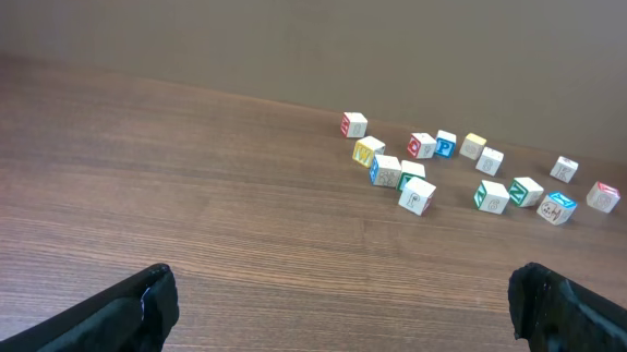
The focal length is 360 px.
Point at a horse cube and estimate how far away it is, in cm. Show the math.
Position in the image: (556, 208)
Edge pixels: (548, 221), (564, 196)
Span in pixels = sqrt((564 - 548)^2 + (221 - 196)^2) = 30 px
Actual span: about 3.8 cm
Depth = focal length * actual span / span in pixels = 360 * 3.8 / 30 = 45.6 cm
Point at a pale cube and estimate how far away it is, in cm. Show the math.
Position in the image: (386, 168)
Edge pixels: (371, 169), (400, 173)
Span in pixels = sqrt((400 - 371)^2 + (173 - 169)^2) = 29 px
Actual span: about 3.7 cm
Depth = focal length * actual span / span in pixels = 360 * 3.7 / 29 = 45.9 cm
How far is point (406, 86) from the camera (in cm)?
61.1
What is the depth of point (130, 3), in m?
0.523
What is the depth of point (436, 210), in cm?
43.2
